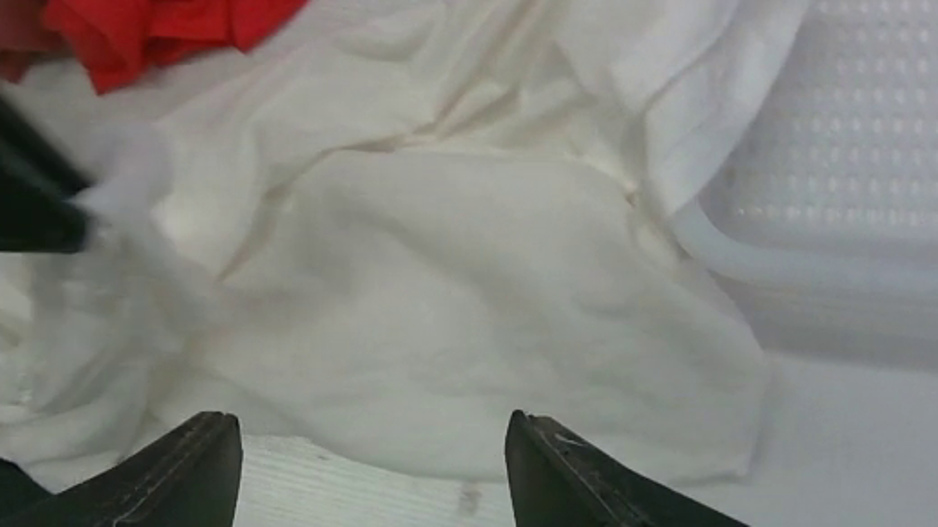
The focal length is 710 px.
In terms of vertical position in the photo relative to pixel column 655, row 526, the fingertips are further up.
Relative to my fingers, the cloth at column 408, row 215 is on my right.
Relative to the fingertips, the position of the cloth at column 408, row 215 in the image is higher.
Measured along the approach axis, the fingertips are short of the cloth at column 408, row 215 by 0.192 m.
